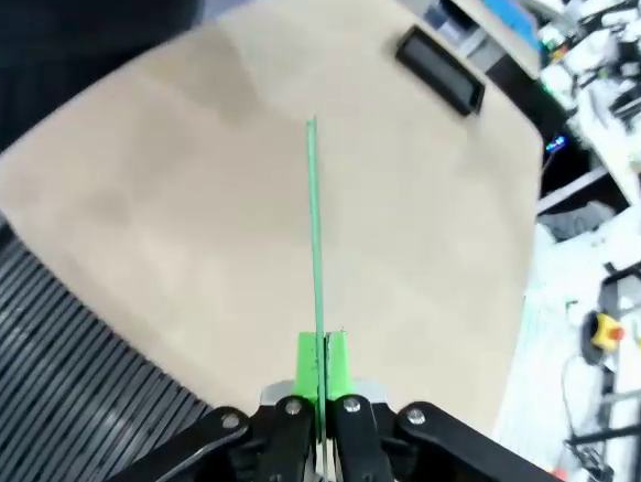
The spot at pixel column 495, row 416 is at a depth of 0.425 m.
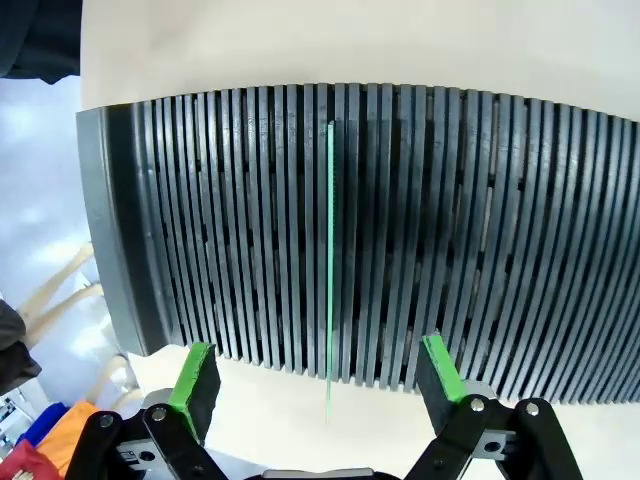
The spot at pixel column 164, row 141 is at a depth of 0.198 m.
